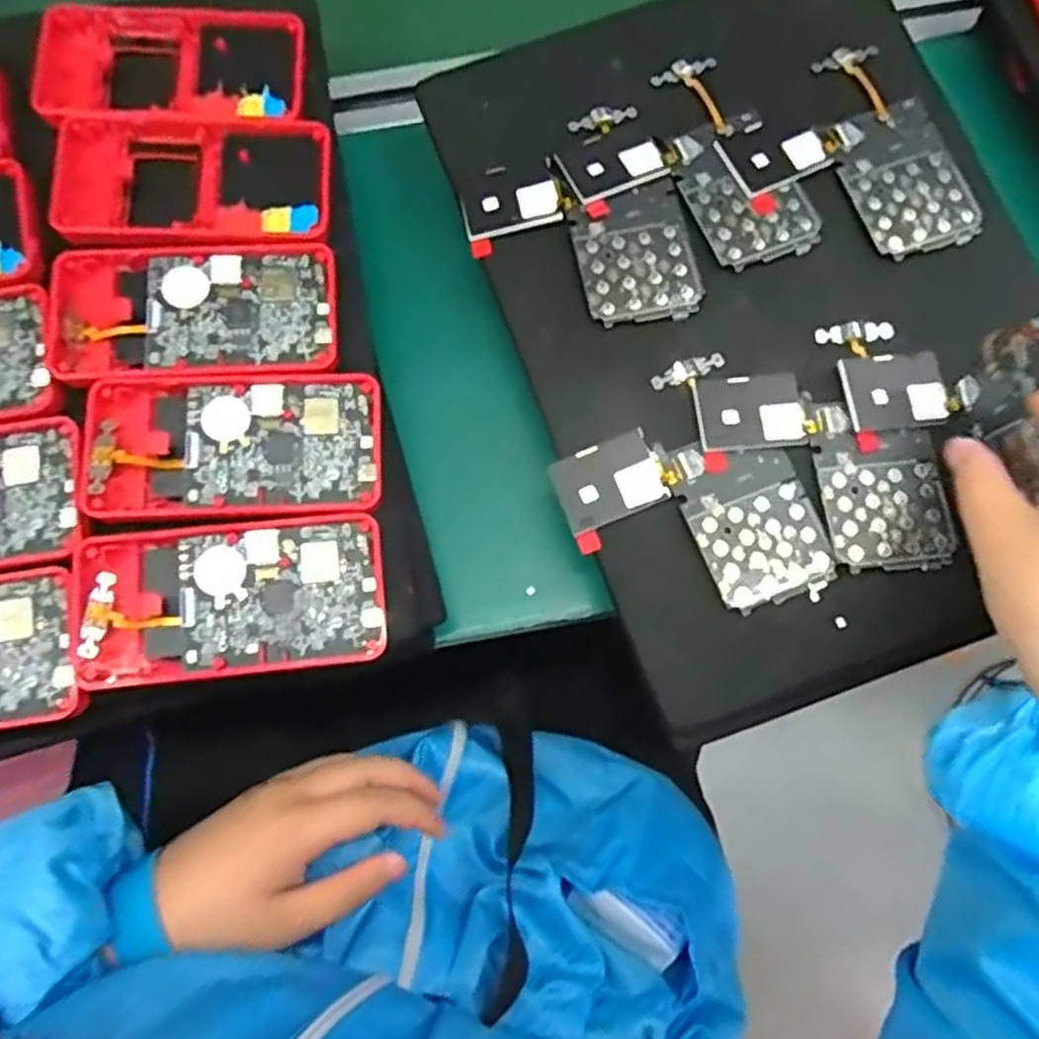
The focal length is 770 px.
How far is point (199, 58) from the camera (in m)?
0.355
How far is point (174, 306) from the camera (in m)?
0.331
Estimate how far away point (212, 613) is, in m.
0.305
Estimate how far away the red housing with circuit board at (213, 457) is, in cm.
32.6
